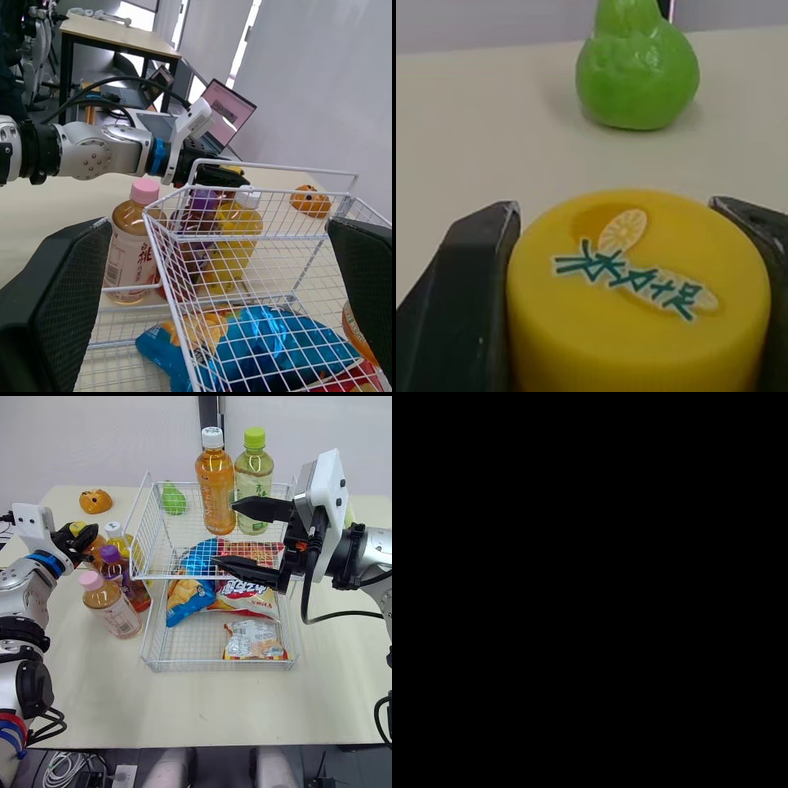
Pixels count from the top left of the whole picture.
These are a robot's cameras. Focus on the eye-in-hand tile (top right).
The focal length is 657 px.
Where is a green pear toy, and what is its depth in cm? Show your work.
Position in the image: (637, 62)
Edge pixels: (618, 129), (660, 11)
Size in pixels = sqrt((660 - 618)^2 + (129 - 11)^2) = 125 px
True size ≈ 7.2 cm
Depth = focal length * true size / size in pixels = 657 * 7.2 / 125 = 37.8 cm
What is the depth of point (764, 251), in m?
0.080
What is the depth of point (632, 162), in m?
0.369
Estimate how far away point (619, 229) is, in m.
0.081
